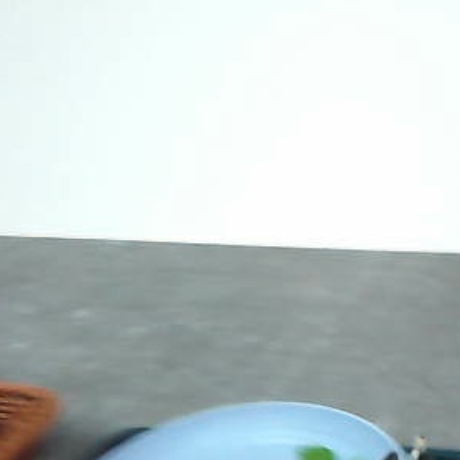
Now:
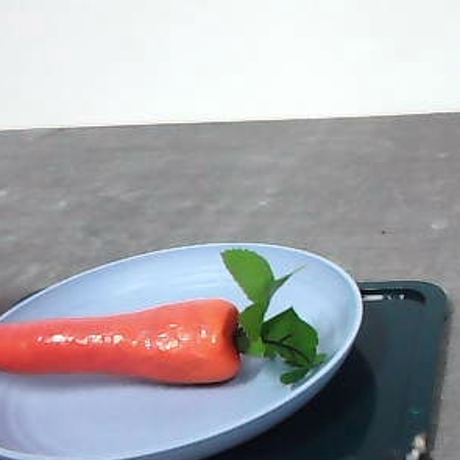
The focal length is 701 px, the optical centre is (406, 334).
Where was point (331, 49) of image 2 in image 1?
[390, 193]
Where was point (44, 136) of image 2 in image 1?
[122, 251]
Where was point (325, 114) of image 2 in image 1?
[379, 247]
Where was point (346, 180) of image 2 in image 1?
[397, 323]
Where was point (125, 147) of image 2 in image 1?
[196, 269]
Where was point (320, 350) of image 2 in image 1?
out of view
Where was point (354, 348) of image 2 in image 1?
out of view
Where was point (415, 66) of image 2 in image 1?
out of view
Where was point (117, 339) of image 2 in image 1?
out of view
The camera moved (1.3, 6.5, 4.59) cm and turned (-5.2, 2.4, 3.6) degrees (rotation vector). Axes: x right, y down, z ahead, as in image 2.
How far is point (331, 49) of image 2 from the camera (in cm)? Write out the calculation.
In image 1: (390, 193)
Lens distortion: small
Corrected for the turn = (390, 193) rotated by (5.2, -2.4, -3.6) degrees = (349, 127)
Shift in y = 127 - 49 = 78 px
Pixels from centre = 127 - 334 = -207 px
Depth = (focal length * move down - pixels from centre * move ahead) / shift = (701 * 6.5 - (-207) * 4.59) / 78 = (4556.5 - (-950.13)) / 78 = 5506.63 / 78 = 70.6 cm
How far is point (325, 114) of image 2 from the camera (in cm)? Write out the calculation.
In image 1: (379, 247)
Lens distortion: small
Corrected for the turn = (379, 247) rotated by (5.2, -2.4, -3.6) degrees = (341, 184)
Shift in y = 184 - 114 = 70 px
Pixels from centre = 184 - 334 = -150 px
Depth = (focal length * move down - pixels from centre * move ahead) / shift = (701 * 6.5 - (-150) * 4.59) / 70 = (4556.5 - (-688.5)) / 70 = 5245 / 70 = 74.9 cm
